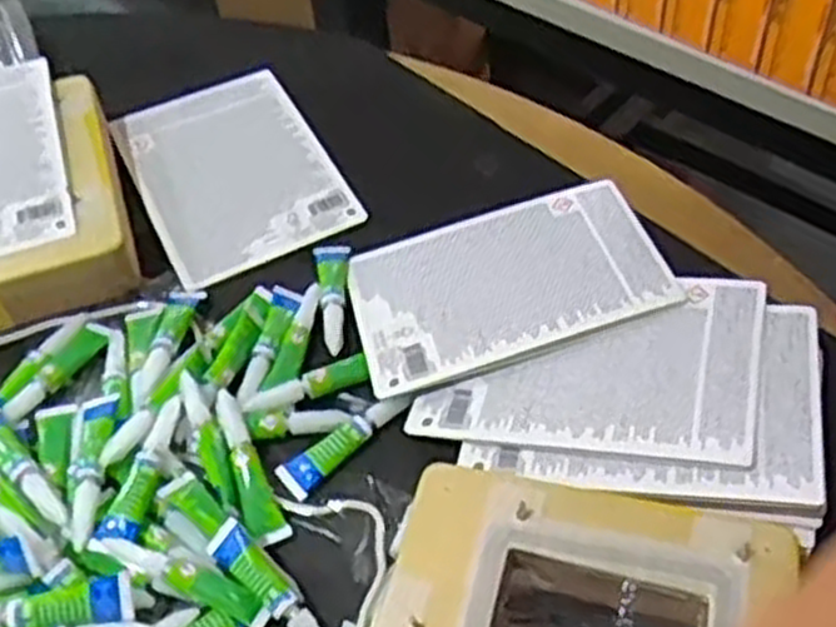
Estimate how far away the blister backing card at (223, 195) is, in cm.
62.7
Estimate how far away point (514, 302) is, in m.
0.548
